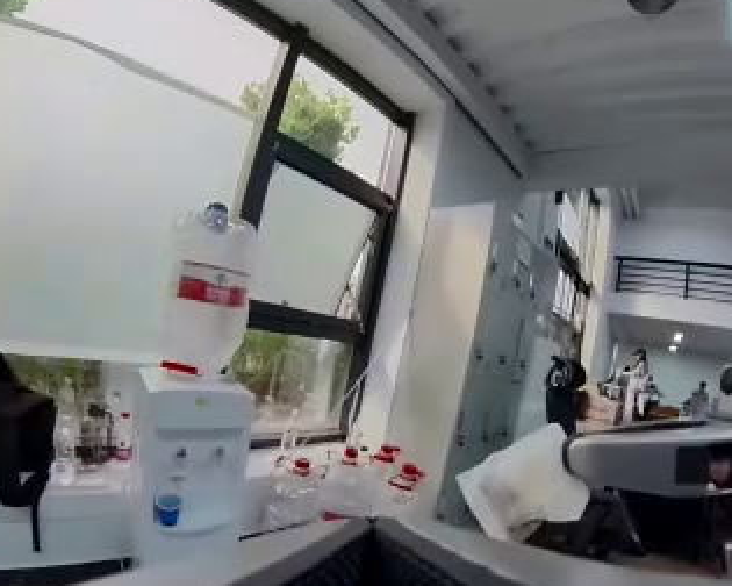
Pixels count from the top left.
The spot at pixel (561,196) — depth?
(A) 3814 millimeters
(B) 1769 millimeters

(A)

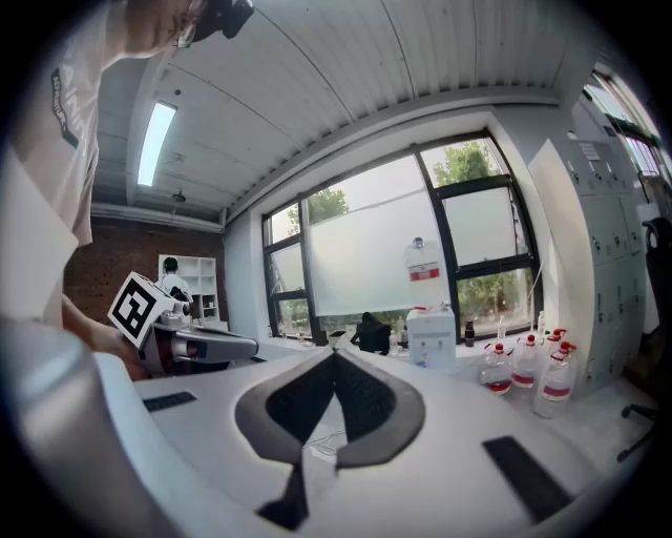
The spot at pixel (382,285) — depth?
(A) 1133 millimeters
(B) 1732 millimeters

(B)

